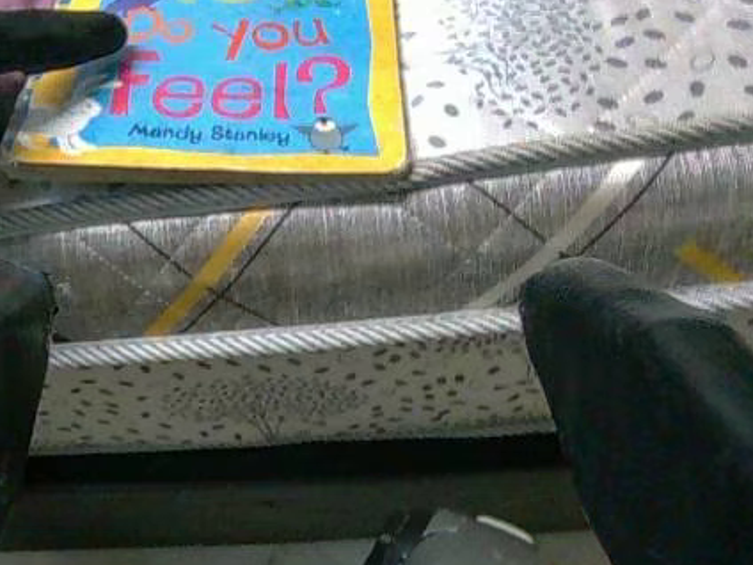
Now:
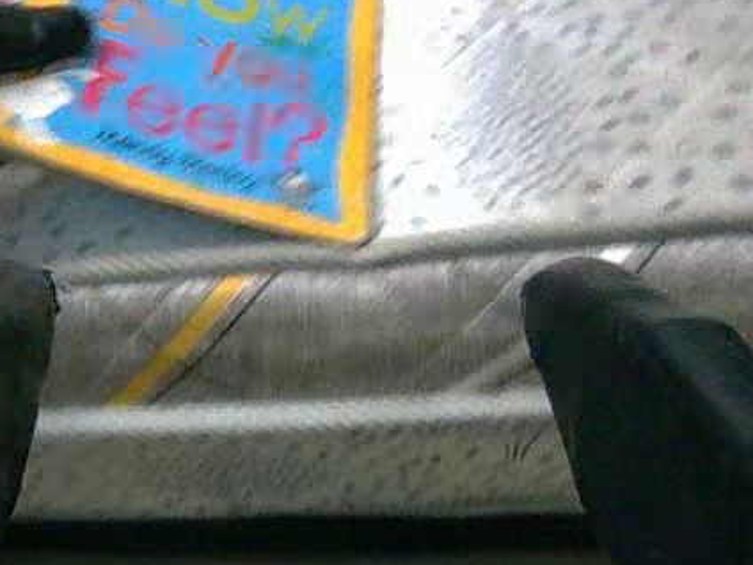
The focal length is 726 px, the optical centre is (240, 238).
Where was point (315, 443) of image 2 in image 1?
[342, 365]
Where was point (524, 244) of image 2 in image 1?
[537, 162]
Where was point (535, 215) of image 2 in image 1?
[550, 133]
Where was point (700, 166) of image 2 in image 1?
[714, 77]
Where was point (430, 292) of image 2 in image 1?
[447, 212]
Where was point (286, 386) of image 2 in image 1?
[312, 310]
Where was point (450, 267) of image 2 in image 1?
[465, 189]
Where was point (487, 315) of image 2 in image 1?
[504, 230]
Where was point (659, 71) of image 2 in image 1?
out of view
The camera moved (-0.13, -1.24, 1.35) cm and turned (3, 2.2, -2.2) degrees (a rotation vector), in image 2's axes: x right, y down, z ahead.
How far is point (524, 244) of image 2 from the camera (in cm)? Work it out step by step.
Same point in image 1: (537, 162)
Lens distortion: small
Without the rotation = (537, 162) rotated by (-3, -2.2, 2.2) degrees = (506, 212)
Parallax in y = 212 − 244 = -32 px
Pixels from centre = 212 − 238 = -26 px
Depth = (focal length × move down − pixels from centre × move ahead) ÷ parallax = (726 × (-1.24) − (-26) × 1.35) ÷ (-32) = (-900.24 − (-35.1)) ÷ (-32) = -865.14 ÷ (-32) = 27.0 cm
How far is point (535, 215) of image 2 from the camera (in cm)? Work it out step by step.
Same point in image 1: (550, 133)
Lens distortion: small
Without the rotation = (550, 133) rotated by (-3, -2.2, 2.2) degrees = (519, 184)
Parallax in y = 184 − 215 = -31 px
Pixels from centre = 184 − 238 = -54 px
Depth = (focal length × move down − pixels from centre × move ahead) ÷ parallax = (726 × (-1.24) − (-54) × 1.35) ÷ (-31) = (-900.24 − (-72.9)) ÷ (-31) = -827.34 ÷ (-31) = 26.7 cm
